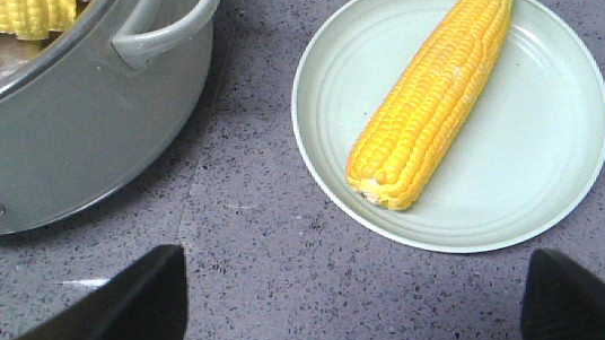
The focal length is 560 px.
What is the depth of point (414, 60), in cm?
33.9
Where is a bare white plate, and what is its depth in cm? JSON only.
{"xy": [525, 159], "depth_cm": 35.1}
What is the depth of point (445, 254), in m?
0.335
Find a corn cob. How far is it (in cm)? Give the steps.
Location: (404, 140)
Opposite edges: (408, 65), (472, 105)
Span in pixels = √((472 − 408)² + (105 − 65)²) = 75 px
Actual span ≈ 4.5 cm
Distance from the camera = focal length × actual span ÷ span in pixels = 560 × 4.5 ÷ 75 = 33.6 cm
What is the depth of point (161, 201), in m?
0.352
